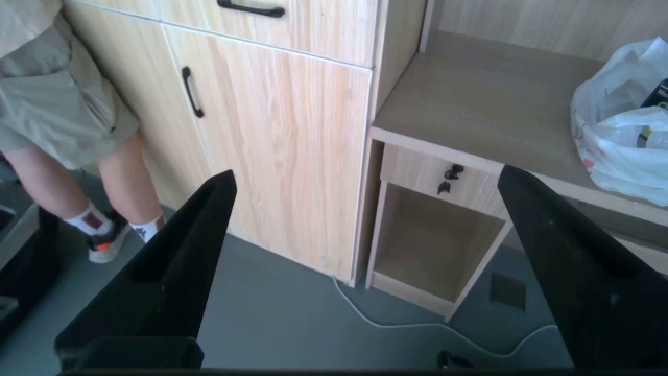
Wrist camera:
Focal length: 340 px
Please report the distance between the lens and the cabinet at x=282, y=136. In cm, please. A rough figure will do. 70 centimetres
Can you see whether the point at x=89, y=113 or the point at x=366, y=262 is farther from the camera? The point at x=366, y=262
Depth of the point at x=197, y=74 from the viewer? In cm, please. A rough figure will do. 67 centimetres
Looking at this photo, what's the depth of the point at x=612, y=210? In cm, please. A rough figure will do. 56 centimetres
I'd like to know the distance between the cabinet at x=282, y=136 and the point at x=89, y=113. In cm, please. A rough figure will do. 42 centimetres
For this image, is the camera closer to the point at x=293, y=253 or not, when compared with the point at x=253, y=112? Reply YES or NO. NO
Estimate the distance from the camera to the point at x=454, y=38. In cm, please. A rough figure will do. 79 centimetres
